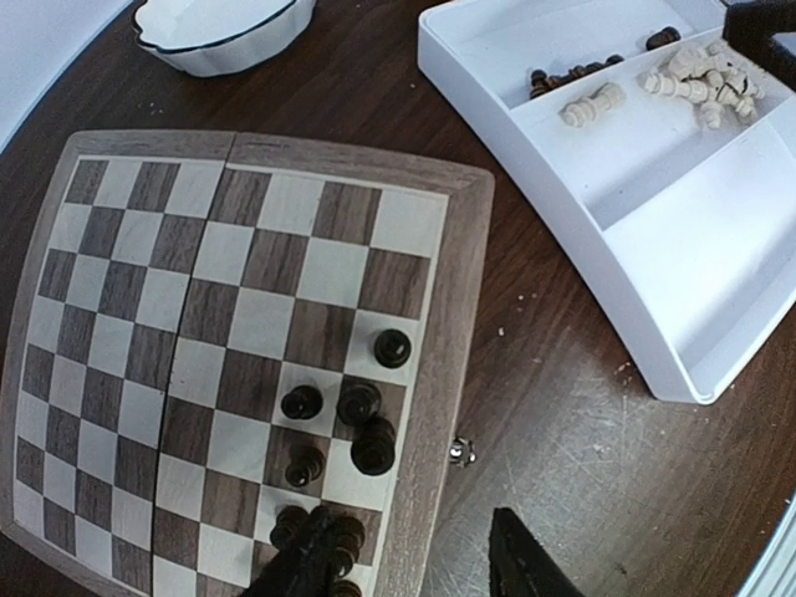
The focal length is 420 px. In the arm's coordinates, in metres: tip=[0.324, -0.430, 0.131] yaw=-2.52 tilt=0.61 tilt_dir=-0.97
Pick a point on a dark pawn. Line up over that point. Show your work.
Dark pawn: at (374, 444)
Spot straight below the gripper: (411, 464)
Error right in the picture ≈ -0.014 m
Error up in the picture ≈ 0.015 m
Picture right, in the arm's axes = (cos(yaw), sin(yaw)) = (cos(-2.52), sin(-2.52)) = (-0.813, -0.582)
Picture up, in the arm's axes = (-sin(yaw), cos(yaw)) = (0.582, -0.813)
Move = error right × picture right + error up × picture up = -0.014 × (-0.813, -0.582) + 0.015 × (0.582, -0.813) = (0.020, -0.004) m
New position = tip + move = (0.324, -0.430) + (0.020, -0.004) = (0.344, -0.434) m
Distance to move = √(0.020² + (-0.004)²) = 0.02040 m
Lined up already (within 0.02 m)? 0.02040 ≥ 0.02, so no
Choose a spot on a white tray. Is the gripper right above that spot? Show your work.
White tray: at (669, 212)
Spot straight below the gripper: (411, 464)
Error right in the picture ≈ 0.164 m
Error up in the picture ≈ 0.140 m
Picture right, in the arm's axes = (cos(yaw), sin(yaw)) = (cos(-2.52), sin(-2.52)) = (-0.813, -0.582)
Picture up, in the arm's axes = (-sin(yaw), cos(yaw)) = (0.582, -0.813)
Move = error right × picture right + error up × picture up = 0.164 × (-0.813, -0.582) + 0.140 × (0.582, -0.813) = (-0.052, -0.209) m
New position = tip + move = (0.324, -0.430) + (-0.052, -0.209) = (0.272, -0.639) m
Distance to move = √((-0.052)² + (-0.209)²) = 0.215 m
Lined up (within 0.02 m)? 0.215 ≥ 0.02, so no
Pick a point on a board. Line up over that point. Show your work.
Board: at (214, 273)
Spot straight below the gripper: (411, 464)
Error right in the picture ≈ -0.099 m
Error up in the picture ≈ 0.090 m
Picture right, in the arm's axes = (cos(yaw), sin(yaw)) = (cos(-2.52), sin(-2.52)) = (-0.813, -0.582)
Picture up, in the arm's axes = (-sin(yaw), cos(yaw)) = (0.582, -0.813)
Move = error right × picture right + error up × picture up = -0.099 × (-0.813, -0.582) + 0.090 × (0.582, -0.813) = (0.133, -0.016) m
New position = tip + move = (0.324, -0.430) + (0.133, -0.016) = (0.457, -0.446) m
Distance to move = √(0.133² + (-0.016)²) = 0.134 m
Lined up already (within 0.02 m)? 0.134 ≥ 0.02, so no
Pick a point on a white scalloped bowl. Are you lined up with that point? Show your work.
White scalloped bowl: at (239, 46)
Spot straight below the gripper: (411, 464)
Error right in the picture ≈ -0.105 m
Error up in the picture ≈ 0.231 m
Picture right, in the arm's axes = (cos(yaw), sin(yaw)) = (cos(-2.52), sin(-2.52)) = (-0.813, -0.582)
Picture up, in the arm's axes = (-sin(yaw), cos(yaw)) = (0.582, -0.813)
Move = error right × picture right + error up × picture up = -0.105 × (-0.813, -0.582) + 0.231 × (0.582, -0.813) = (0.220, -0.127) m
New position = tip + move = (0.324, -0.430) + (0.220, -0.127) = (0.544, -0.557) m
Distance to move = √(0.220² + (-0.127)²) = 0.254 m
Lined up (within 0.02 m)? 0.254 ≥ 0.02, so no
